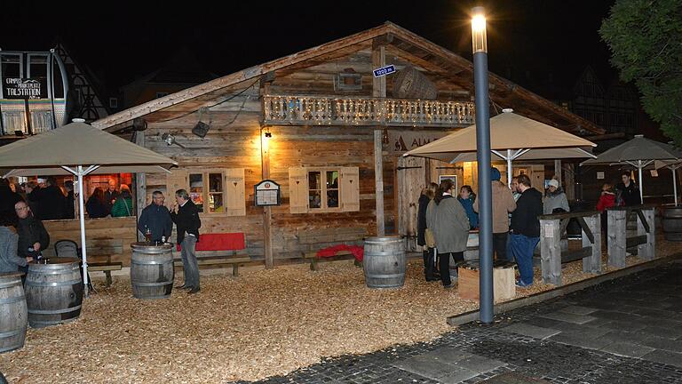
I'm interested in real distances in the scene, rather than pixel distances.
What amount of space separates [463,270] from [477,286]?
0.32 metres

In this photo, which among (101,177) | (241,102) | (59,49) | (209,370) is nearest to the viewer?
(209,370)

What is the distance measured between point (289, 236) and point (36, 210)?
5423mm

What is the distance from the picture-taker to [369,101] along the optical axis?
1302 centimetres

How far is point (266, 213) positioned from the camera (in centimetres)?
1226

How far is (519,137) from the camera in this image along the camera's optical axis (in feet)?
27.4

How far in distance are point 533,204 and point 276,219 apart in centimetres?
628

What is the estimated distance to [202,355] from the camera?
18.7 feet

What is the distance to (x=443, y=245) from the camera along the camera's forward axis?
8.81m

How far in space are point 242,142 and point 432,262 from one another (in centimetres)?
547

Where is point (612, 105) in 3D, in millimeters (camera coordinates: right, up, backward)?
(21786, 6953, -43812)

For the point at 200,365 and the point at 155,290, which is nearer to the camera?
the point at 200,365

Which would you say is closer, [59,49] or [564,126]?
[564,126]

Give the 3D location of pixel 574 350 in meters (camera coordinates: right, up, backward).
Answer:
(2.30, -1.56, -5.38)

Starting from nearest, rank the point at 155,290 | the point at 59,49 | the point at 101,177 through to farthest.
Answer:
the point at 155,290, the point at 101,177, the point at 59,49

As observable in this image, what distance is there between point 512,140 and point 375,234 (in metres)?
5.97

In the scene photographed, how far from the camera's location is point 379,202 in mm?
13062

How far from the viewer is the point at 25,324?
6.14 m

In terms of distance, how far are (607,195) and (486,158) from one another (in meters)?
7.83

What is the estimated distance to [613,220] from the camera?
10.3m

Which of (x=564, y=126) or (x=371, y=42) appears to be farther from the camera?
(x=564, y=126)

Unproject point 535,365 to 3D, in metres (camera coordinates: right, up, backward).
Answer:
(1.79, -1.60, -5.02)

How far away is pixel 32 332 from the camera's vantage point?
22.7ft
